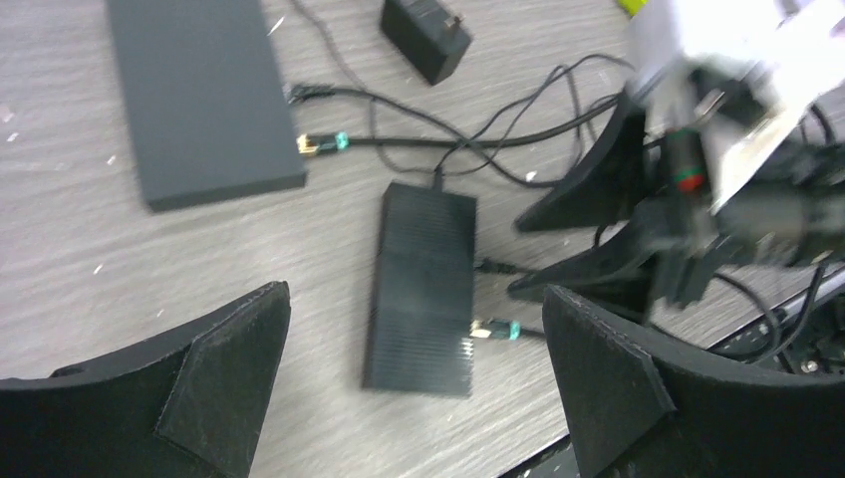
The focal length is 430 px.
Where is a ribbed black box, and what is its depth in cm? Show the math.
Pixel: (421, 319)
Edge pixels: (416, 391), (434, 191)
Span in the image = sqrt((434 - 416)^2 + (391 - 191)^2) = 201 px
Real span ≈ 13.4 cm
Distance = focal length * real span / span in the image = 430 * 13.4 / 201 = 28.7 cm
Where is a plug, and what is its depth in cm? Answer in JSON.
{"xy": [423, 29], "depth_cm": 32.5}
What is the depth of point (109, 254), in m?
0.26
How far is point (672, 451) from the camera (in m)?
0.07
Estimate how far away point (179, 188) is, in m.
0.26
